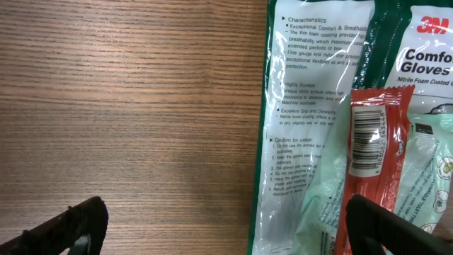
Operator: To center the gripper's aim on the pack @ (319, 127), which vertical direction in the camera picture?
1. down 2. up
Robot: 2. up
Operator: If we only count the gripper's forward direction, how far is the red packet @ (371, 142) from the fingertips?
Robot: 16 mm
Operator: Compute the lateral displacement of the red packet @ (371, 142) from the center of the fingertips.
1. right: 64 mm 2. left: 64 mm
Robot: 1. right: 64 mm
Operator: How far across, left or right, is the pack @ (319, 127) from the jaws?
1. left: 56 mm 2. right: 56 mm
Robot: 2. right: 56 mm
Operator: How much further along its pointing direction must the tool tip go to reach the level of the pack @ (319, 127)?
1. 103 mm 2. 370 mm 3. 195 mm 4. 54 mm
Robot: 4. 54 mm
Operator: From the wrist camera's point of view, how high or low is the red packet @ (371, 142) relative to the gripper's aim?
1. down: 23 mm 2. up: 23 mm
Robot: 2. up: 23 mm
